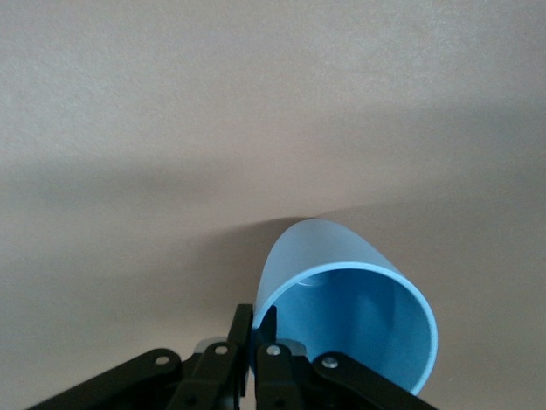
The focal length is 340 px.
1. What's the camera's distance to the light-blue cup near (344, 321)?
As far as I can tell, the light-blue cup near (344, 321) is 7.7 in from the camera.
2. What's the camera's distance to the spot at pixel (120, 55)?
As far as I can tell, the spot at pixel (120, 55) is 8.0 in from the camera.
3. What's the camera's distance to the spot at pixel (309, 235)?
As far as I can tell, the spot at pixel (309, 235) is 7.1 in from the camera.
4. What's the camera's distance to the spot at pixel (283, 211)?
As far as I can tell, the spot at pixel (283, 211) is 9.1 in from the camera.
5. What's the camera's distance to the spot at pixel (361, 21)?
As far as I can tell, the spot at pixel (361, 21) is 7.9 in from the camera.
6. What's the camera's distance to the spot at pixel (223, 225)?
As far as I can tell, the spot at pixel (223, 225) is 9.2 in from the camera.
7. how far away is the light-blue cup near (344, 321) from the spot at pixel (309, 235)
The distance of the spot at pixel (309, 235) from the light-blue cup near (344, 321) is about 2.3 in.
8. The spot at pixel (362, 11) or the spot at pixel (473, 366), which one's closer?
Weighing the spot at pixel (473, 366) against the spot at pixel (362, 11) for camera distance, the nearer is the spot at pixel (362, 11).
